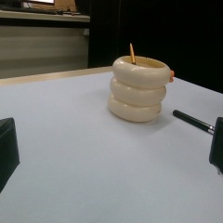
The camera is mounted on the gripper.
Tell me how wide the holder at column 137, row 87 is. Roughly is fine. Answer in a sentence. The true width of the holder at column 137, row 87 is 10 centimeters.
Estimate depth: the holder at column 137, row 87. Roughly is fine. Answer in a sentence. From where the picture was taken, the holder at column 137, row 87 is about 33 centimeters away.
